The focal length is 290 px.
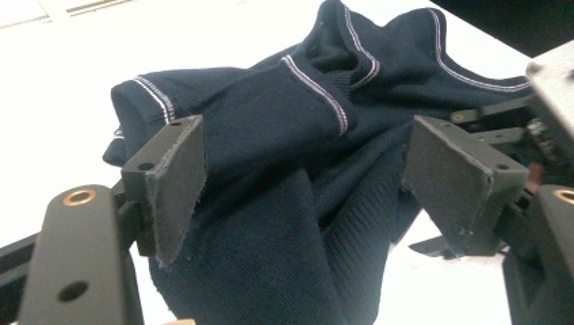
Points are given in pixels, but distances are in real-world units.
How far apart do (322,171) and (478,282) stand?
144mm

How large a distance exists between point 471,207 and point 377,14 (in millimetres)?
422

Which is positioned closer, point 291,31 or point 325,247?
point 325,247

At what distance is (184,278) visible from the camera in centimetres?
17.6

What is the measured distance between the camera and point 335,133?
0.227 meters

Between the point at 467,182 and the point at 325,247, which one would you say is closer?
the point at 467,182

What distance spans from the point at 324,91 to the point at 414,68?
12.4 centimetres

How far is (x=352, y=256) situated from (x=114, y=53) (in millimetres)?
305

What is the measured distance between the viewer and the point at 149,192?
0.075 meters

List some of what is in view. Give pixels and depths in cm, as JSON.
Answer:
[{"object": "fabric", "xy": [298, 178], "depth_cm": 22.1}]

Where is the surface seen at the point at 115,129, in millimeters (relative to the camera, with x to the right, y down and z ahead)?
(-145, -28, 249)

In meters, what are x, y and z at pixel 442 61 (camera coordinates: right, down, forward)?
(0.175, -0.112, 0.325)

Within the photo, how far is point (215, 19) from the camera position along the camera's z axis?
1.190ft

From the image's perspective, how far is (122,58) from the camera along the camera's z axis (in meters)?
0.301

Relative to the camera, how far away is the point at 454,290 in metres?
0.213

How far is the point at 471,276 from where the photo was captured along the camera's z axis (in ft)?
0.726

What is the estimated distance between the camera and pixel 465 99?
295 mm

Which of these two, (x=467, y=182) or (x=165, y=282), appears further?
(x=165, y=282)
